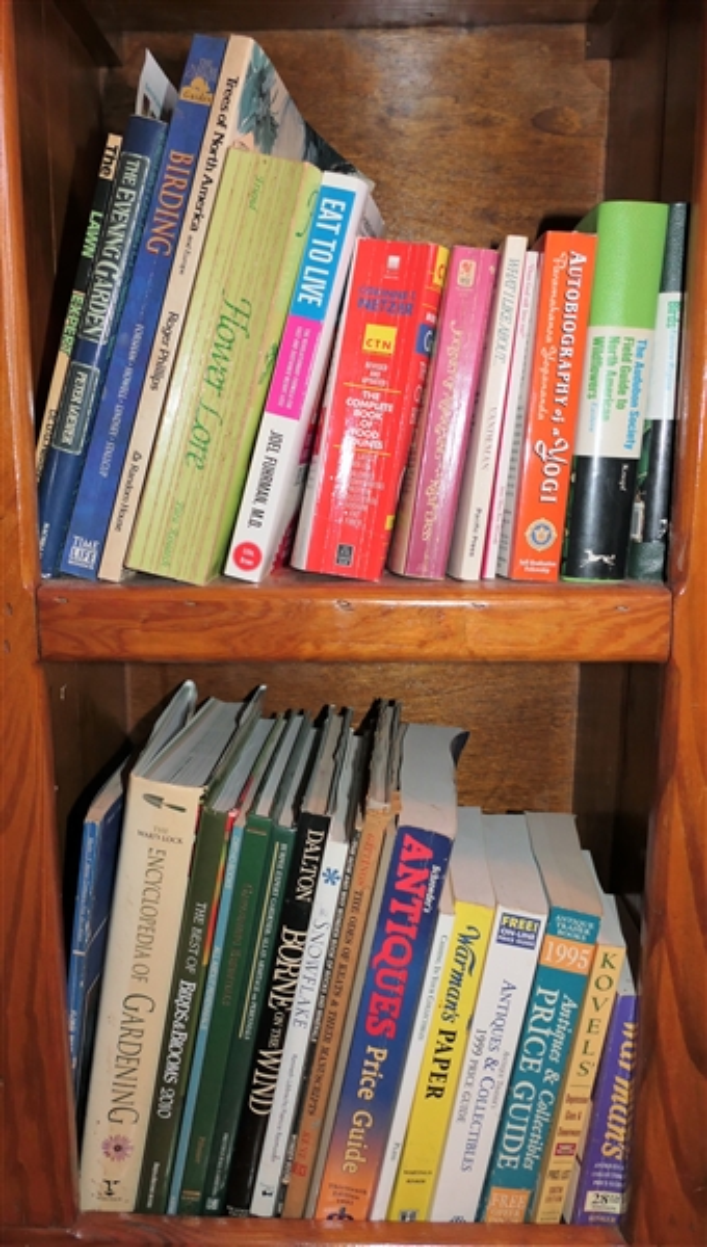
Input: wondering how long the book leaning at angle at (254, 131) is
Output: approx. 27.2cm
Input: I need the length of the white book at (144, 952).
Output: approx. 27.2cm
